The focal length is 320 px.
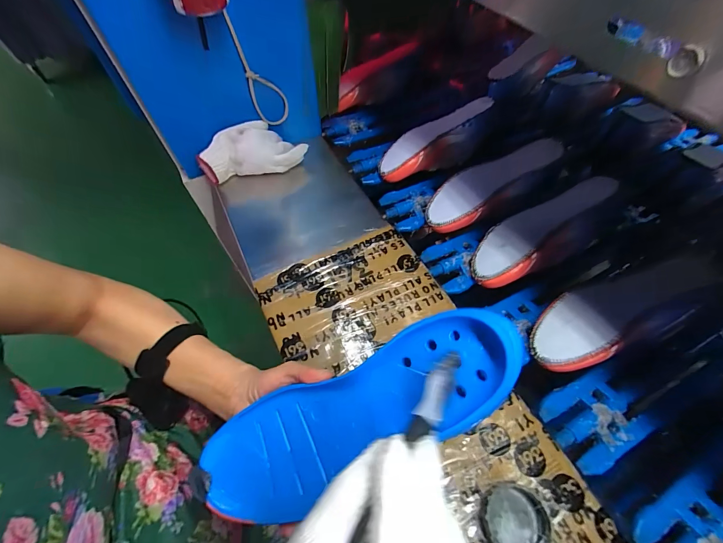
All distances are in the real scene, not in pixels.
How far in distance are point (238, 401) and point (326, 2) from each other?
61.9 cm

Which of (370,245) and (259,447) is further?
(370,245)

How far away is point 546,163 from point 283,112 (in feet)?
1.555

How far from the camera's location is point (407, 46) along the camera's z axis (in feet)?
2.484

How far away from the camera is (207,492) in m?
0.267

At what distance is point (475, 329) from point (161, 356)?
317 millimetres

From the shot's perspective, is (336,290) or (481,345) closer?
(481,345)

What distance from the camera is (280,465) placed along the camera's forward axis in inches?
10.79

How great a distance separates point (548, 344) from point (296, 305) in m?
0.350

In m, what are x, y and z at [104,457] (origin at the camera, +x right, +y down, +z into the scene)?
(-0.179, 0.129, 0.224)

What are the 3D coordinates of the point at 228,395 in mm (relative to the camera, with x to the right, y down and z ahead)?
(-133, 125, 322)

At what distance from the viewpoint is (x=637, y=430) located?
405 mm

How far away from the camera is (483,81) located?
751 mm

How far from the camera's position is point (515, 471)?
0.348m

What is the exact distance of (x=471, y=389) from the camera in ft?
0.779

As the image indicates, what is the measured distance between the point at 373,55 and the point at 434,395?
80.9 centimetres

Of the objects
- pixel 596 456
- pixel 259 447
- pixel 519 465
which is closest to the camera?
pixel 259 447

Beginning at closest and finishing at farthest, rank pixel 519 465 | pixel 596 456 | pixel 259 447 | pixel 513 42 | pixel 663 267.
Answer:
pixel 259 447, pixel 519 465, pixel 596 456, pixel 663 267, pixel 513 42

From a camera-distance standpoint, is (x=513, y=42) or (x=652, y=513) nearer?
(x=652, y=513)

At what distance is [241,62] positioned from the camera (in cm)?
49.4

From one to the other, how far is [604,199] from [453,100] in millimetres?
459

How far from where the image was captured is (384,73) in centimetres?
73.0

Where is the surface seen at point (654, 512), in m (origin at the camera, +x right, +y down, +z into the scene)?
(0.331, 0.271, 0.362)
